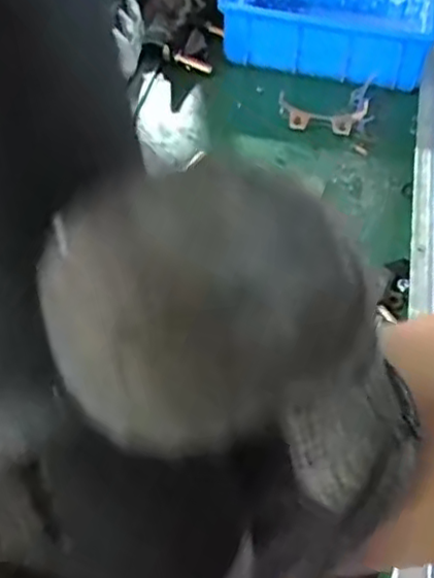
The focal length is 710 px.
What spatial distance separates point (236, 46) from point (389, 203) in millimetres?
239

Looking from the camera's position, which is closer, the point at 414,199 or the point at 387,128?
the point at 414,199

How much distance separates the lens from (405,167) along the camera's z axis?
0.624 m

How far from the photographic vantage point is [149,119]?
64.8cm

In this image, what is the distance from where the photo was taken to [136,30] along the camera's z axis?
2.210 ft

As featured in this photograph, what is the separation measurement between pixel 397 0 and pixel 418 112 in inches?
6.16

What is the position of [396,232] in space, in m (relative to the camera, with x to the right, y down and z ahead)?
(0.142, -0.045, 0.559)

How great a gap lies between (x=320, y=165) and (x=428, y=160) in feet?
0.326

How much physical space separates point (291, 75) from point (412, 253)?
265 millimetres

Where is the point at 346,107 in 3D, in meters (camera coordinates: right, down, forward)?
(0.127, -0.177, 0.705)

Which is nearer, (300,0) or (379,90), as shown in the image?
(379,90)

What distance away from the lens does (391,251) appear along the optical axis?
0.543m

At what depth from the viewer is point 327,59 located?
69.9 cm

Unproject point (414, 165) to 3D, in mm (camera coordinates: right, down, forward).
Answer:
(174, -108, 625)

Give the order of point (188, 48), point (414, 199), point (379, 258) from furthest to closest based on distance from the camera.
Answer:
1. point (188, 48)
2. point (414, 199)
3. point (379, 258)

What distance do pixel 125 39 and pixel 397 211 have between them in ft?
0.941

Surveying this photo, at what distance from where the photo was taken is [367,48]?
2.224 ft

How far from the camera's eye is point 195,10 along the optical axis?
75.7 cm

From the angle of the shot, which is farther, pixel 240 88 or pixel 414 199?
pixel 240 88

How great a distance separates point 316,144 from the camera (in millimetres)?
651

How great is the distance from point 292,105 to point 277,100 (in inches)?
0.64

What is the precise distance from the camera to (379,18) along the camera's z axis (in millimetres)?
771

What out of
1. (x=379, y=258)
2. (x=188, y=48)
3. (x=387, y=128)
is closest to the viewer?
(x=379, y=258)
